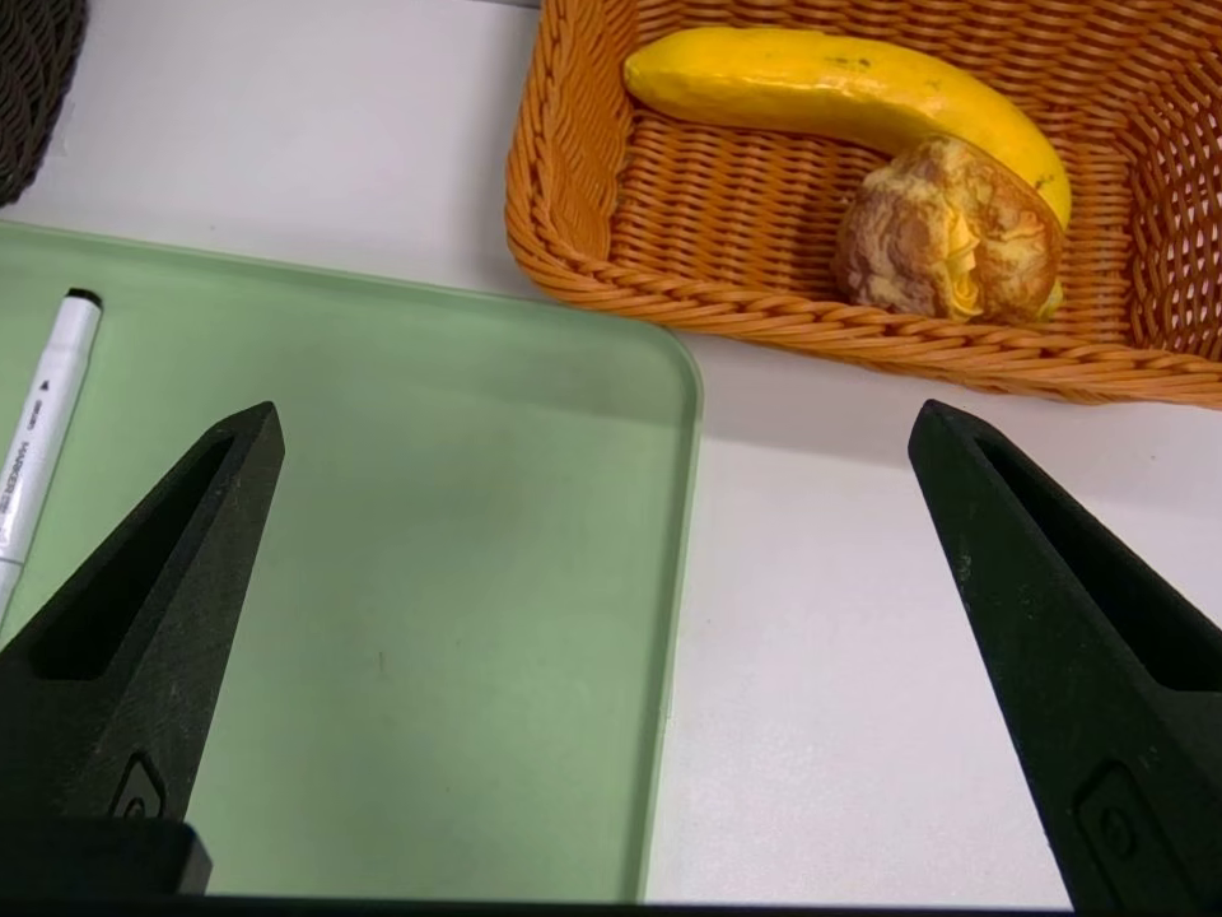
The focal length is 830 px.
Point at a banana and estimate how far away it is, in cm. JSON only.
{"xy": [857, 91], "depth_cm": 33.7}
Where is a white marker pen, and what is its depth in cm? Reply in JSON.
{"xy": [54, 390], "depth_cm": 33.5}
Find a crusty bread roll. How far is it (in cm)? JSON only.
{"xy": [948, 233], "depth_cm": 28.4}
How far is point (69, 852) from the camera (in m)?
0.055
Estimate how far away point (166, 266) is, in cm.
36.7
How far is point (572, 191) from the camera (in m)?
0.316
